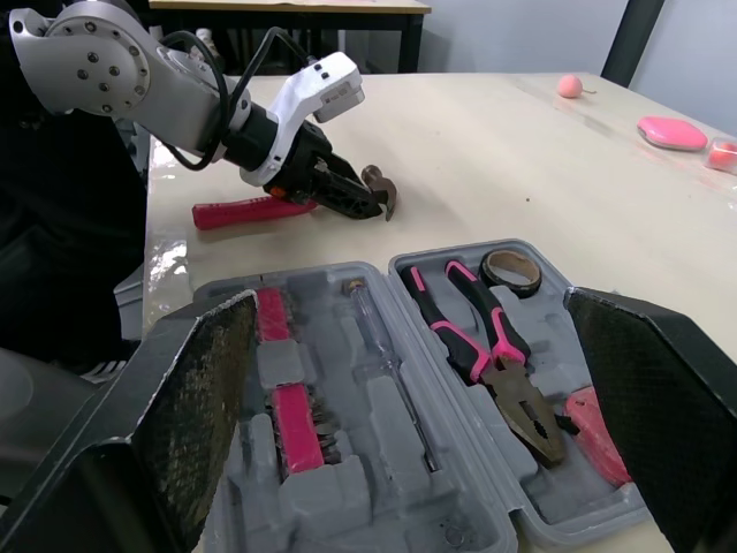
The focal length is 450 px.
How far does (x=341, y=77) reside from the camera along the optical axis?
312 mm

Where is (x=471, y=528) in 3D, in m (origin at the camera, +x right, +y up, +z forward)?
(0.045, -0.109, 0.192)

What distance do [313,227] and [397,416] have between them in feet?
0.657

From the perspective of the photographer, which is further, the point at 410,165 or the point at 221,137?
the point at 410,165

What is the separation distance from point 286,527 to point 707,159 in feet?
2.105

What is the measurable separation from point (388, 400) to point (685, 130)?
0.601m

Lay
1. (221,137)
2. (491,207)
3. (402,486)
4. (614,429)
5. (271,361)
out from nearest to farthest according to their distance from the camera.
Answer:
(614,429) < (402,486) < (271,361) < (221,137) < (491,207)

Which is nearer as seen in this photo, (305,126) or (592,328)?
(592,328)

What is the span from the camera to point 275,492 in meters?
0.197

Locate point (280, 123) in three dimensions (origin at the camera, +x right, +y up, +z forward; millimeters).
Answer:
(-61, 107, 321)

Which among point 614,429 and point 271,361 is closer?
point 614,429

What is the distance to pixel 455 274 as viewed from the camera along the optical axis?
314 mm

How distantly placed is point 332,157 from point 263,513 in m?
0.255

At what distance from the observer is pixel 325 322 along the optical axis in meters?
0.281

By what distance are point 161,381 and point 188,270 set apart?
0.292 m

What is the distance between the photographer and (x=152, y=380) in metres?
0.060

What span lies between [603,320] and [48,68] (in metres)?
0.302

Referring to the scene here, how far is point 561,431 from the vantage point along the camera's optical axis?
233 mm

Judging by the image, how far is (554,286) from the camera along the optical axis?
0.318m

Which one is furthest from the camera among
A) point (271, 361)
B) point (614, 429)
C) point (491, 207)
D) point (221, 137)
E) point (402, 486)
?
point (491, 207)

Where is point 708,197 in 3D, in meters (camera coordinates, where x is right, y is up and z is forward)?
(0.378, 0.084, 0.490)

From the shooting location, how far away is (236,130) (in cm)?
30.8

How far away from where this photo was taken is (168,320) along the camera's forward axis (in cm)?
7.2
